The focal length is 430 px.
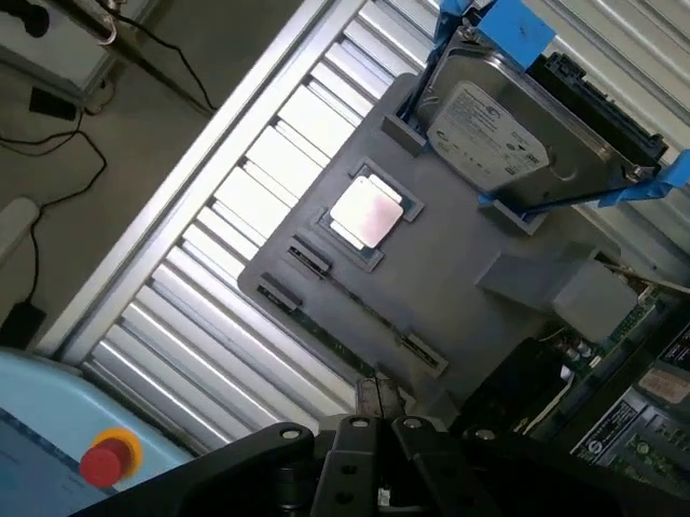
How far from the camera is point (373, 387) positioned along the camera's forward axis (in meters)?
0.143

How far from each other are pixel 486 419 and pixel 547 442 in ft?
0.311

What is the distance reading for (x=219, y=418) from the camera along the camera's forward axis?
34.1 cm

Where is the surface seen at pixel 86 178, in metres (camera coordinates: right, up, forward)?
(-0.736, 0.244, 1.202)

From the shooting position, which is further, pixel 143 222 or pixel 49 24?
pixel 49 24

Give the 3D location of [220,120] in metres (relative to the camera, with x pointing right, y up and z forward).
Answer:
(-0.095, 0.110, 0.324)

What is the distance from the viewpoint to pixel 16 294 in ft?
4.042

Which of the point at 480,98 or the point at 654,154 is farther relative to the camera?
the point at 480,98

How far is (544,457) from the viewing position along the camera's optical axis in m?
0.090

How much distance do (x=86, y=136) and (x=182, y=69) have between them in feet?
1.118

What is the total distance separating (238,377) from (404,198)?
191mm

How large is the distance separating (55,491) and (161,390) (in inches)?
3.81

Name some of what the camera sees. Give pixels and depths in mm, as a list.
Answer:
- processor chip [367, 212]: 306 mm
- ribbed worktop [271, 163]: 327 mm
- dull floor [109, 225]: 1207 mm

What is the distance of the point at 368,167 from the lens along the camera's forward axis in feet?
1.012

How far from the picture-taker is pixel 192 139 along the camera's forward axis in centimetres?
117.8

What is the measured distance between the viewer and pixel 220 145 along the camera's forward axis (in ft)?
1.087

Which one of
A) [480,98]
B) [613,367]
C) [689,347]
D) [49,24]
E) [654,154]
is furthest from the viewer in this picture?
[49,24]

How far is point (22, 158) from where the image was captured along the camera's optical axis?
120.6 centimetres
